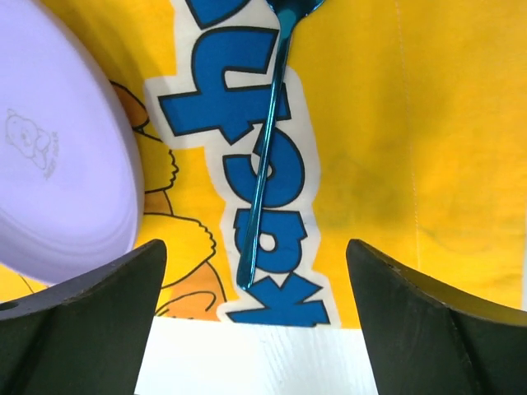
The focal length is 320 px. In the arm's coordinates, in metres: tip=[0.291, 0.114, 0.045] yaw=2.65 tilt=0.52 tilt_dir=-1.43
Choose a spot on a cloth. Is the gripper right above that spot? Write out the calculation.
Cloth: pixel (370, 123)
Spot straight below the gripper: (275, 211)
Error right in the picture ≈ 0.042 m
Error up in the picture ≈ 0.053 m
Picture right, in the arm's axes = (cos(yaw), sin(yaw)) = (cos(2.65), sin(2.65)) = (-0.882, 0.472)
Picture up, in the arm's axes = (-sin(yaw), cos(yaw)) = (-0.472, -0.882)
Move = error right × picture right + error up × picture up = 0.042 × (-0.882, 0.472) + 0.053 × (-0.472, -0.882) = (-0.062, -0.027) m
Target = tip + move = (0.291, 0.114) + (-0.062, -0.027) = (0.229, 0.087) m
Length of the move = √((-0.062)² + (-0.027)²) = 0.068 m
Lined up (within 0.02 m)? 0.068 ≥ 0.02, so no
